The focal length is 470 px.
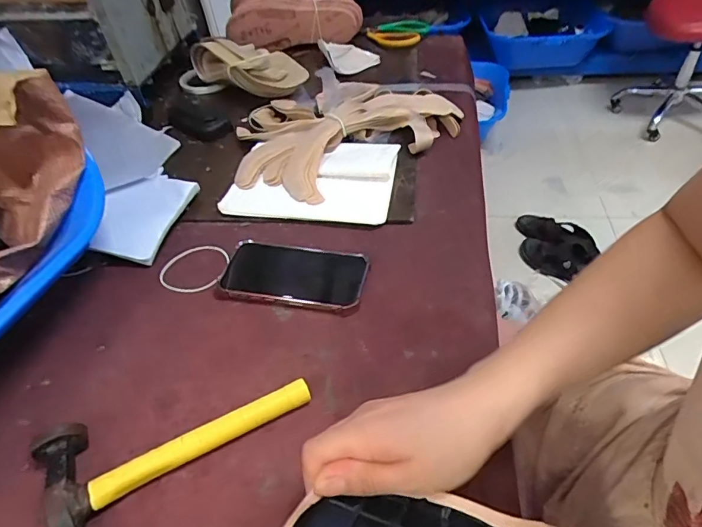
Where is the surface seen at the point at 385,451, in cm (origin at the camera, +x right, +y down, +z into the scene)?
(2.0, 10.4, 26.3)

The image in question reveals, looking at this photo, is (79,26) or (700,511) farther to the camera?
(79,26)

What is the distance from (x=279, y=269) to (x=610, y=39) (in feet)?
6.313

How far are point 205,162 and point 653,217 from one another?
0.551 meters

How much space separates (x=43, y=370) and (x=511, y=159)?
162.2cm

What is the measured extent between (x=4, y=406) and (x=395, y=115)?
545 mm

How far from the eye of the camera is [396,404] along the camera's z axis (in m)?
0.279

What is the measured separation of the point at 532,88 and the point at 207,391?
203.7 centimetres

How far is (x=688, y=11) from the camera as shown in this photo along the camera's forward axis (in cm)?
161.4

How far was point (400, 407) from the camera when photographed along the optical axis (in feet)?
0.902

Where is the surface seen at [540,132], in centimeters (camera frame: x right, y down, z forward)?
(74.3, -51.3, 181.1)

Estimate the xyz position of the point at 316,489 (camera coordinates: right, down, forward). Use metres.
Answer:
(-0.019, 0.127, 0.268)

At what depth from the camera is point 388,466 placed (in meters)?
0.261

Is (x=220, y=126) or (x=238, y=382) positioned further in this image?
(x=220, y=126)

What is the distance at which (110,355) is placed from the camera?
45.5 centimetres

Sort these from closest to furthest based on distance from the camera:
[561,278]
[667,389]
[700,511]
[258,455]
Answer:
[700,511]
[258,455]
[667,389]
[561,278]

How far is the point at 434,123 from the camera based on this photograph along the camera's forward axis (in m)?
0.694

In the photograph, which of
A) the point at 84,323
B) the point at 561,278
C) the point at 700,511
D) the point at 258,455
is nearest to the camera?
the point at 700,511

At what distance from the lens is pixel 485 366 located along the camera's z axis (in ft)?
0.982

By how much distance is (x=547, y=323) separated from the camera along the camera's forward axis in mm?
304

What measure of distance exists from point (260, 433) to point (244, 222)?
0.876 ft

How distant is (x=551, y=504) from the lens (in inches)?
15.61

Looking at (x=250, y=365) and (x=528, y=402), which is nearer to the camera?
(x=528, y=402)
